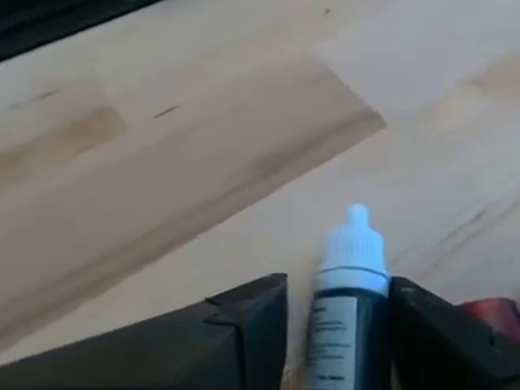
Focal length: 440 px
If the robot picked up the white cap at (354, 269), which way would it have to carry it in the image to reach the small dark food coloring bottle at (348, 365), down or up? down
Horizontally speaking, does the small dark food coloring bottle need to move left or right to be in the middle of the image? left
